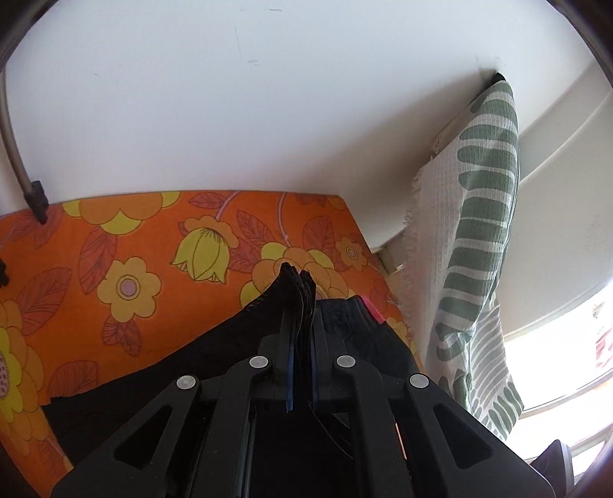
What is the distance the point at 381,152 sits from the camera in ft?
1.173

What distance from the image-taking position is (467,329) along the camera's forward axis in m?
0.317

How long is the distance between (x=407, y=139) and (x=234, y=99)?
0.986ft

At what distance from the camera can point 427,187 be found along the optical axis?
33.1 cm

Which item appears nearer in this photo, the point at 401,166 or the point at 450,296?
the point at 450,296

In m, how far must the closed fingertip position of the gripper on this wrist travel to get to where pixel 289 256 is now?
0.178

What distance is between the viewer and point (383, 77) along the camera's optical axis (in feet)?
0.690

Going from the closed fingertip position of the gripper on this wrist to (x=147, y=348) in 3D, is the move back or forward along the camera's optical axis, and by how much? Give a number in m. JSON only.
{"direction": "forward", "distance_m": 0.034}

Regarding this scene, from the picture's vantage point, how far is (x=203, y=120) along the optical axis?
0.190 meters

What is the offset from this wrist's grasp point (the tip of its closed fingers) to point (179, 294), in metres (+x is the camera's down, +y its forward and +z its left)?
(0.004, 0.076, 0.119)

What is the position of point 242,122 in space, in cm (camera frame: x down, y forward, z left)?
(-14.0, 21.5, 6.2)

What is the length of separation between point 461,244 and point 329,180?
0.816 feet

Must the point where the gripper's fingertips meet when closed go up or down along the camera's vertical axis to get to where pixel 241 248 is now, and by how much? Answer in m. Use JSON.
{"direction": "up", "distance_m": 0.043}

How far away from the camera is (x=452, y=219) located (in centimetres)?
29.8

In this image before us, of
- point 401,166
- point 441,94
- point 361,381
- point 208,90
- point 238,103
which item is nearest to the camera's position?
point 361,381

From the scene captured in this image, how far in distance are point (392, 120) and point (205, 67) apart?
26.6cm

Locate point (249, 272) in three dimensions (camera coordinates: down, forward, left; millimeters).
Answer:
(20, 261, 59)

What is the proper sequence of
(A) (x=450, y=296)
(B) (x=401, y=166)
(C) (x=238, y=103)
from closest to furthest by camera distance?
(C) (x=238, y=103), (A) (x=450, y=296), (B) (x=401, y=166)

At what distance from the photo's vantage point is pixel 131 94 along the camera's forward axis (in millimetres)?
123

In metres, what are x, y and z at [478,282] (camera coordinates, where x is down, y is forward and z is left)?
(0.046, 0.312, -0.296)

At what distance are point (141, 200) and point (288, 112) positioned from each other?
19.6 centimetres

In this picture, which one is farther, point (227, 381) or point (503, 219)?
point (503, 219)

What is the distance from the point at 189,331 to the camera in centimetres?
19.5

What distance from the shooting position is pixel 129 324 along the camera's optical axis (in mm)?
164

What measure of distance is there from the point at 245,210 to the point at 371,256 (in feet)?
0.765

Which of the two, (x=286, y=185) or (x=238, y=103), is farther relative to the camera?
(x=286, y=185)
